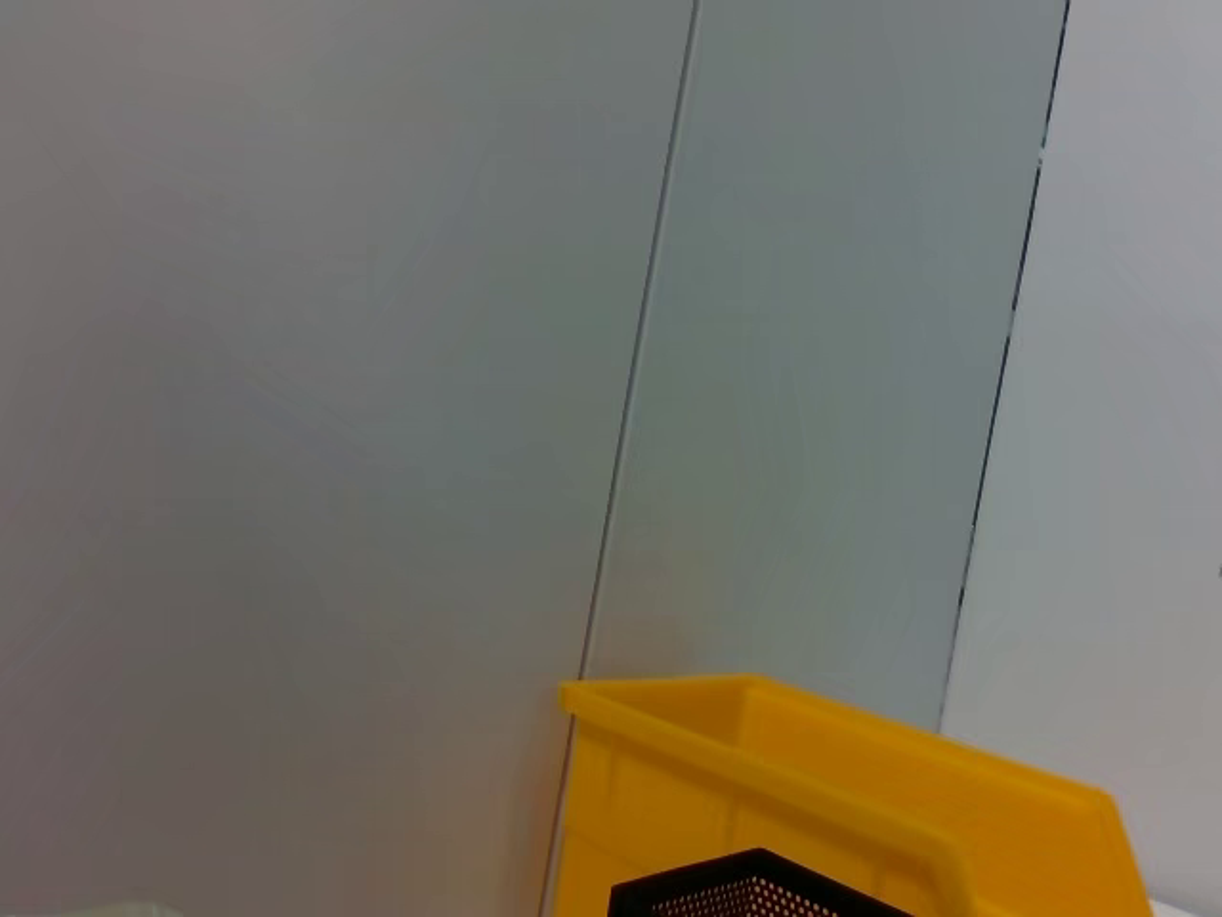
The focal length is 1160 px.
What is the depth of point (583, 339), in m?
0.504
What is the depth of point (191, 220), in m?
0.367
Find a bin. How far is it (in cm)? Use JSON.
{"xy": [842, 765], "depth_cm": 54.6}
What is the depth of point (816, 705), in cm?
56.4
